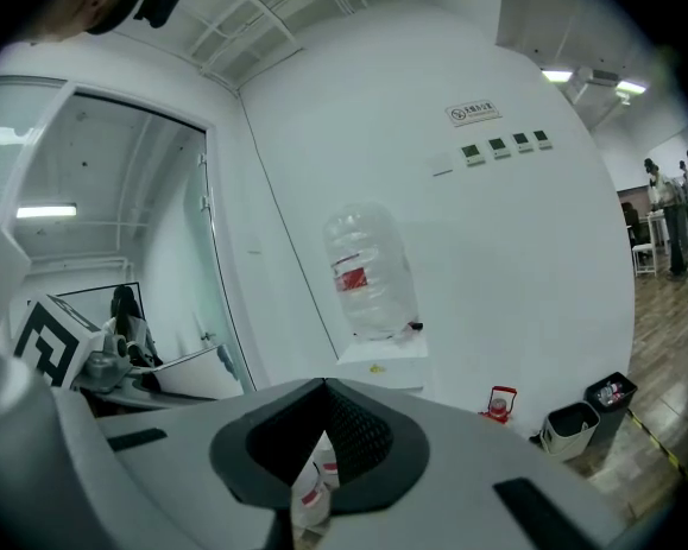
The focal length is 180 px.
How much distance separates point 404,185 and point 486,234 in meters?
0.38

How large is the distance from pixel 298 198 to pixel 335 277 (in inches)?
20.38

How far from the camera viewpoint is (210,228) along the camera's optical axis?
768mm

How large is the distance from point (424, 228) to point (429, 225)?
0.02m

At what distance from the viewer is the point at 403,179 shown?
2.323 ft

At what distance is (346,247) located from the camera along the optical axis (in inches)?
22.03

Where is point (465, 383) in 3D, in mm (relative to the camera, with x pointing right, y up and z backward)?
(541, -464, -637)

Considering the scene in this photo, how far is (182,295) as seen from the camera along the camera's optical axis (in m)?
1.31

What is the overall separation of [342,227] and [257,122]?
115.6 centimetres

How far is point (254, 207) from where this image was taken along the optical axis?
0.98 m

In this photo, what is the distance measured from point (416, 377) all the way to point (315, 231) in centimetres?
72.9

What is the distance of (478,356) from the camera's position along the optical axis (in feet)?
2.05

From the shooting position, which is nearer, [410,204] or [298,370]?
[410,204]

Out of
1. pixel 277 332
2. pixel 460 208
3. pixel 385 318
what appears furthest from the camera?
pixel 277 332

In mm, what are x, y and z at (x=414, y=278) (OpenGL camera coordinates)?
(289, -13, -719)

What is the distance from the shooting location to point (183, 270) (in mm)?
1256

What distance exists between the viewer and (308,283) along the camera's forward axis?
2.879 feet

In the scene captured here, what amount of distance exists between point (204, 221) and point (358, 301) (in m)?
0.90

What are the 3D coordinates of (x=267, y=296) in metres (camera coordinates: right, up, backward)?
(-0.419, -0.117, -0.934)

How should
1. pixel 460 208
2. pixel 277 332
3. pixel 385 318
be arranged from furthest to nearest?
pixel 277 332 → pixel 460 208 → pixel 385 318

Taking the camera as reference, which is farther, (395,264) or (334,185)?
(334,185)

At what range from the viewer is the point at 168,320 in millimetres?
1520

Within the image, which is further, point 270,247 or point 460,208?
point 270,247
